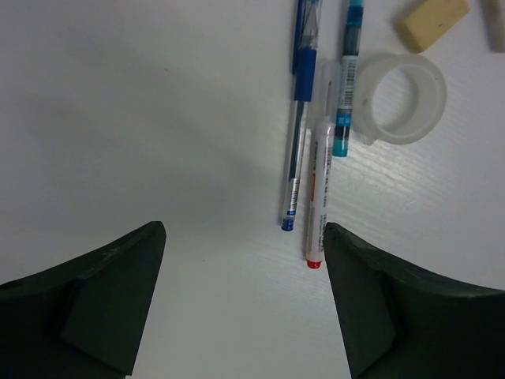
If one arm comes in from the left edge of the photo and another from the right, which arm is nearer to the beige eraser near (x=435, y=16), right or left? Right
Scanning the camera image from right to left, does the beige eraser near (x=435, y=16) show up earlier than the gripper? Yes
